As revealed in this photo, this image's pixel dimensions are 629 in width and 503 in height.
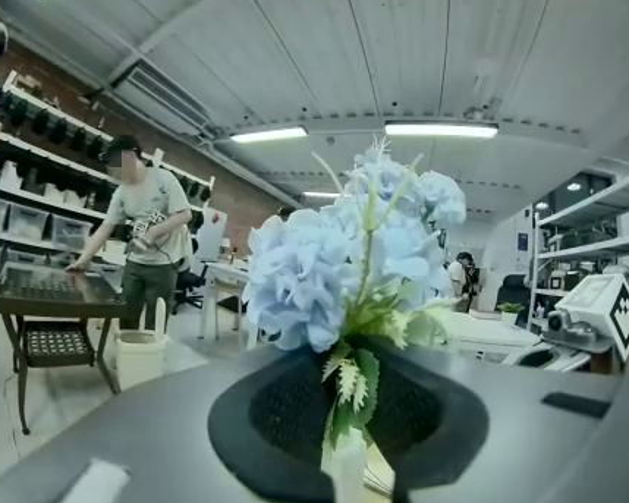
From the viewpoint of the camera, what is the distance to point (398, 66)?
1572 mm

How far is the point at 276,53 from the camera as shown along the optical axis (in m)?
1.69

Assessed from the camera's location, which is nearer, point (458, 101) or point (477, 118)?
point (477, 118)

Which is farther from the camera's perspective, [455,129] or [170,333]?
[170,333]

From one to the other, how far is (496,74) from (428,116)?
94.8 cm

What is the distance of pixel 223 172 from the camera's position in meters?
4.16

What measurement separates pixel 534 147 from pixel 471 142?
892mm

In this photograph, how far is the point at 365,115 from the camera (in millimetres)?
2438

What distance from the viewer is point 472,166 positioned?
2917 mm

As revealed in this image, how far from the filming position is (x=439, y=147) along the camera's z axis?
2.70 metres

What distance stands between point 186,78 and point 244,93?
78.4 cm

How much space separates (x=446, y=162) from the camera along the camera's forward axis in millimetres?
3033

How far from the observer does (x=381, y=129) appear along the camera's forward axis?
2.38 m

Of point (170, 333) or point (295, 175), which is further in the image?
point (295, 175)

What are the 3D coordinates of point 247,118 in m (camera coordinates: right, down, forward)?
(-1.063, -1.994, 2.966)

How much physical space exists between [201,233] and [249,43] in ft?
8.93

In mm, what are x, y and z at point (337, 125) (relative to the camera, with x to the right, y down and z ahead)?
(287, -1646, 2606)
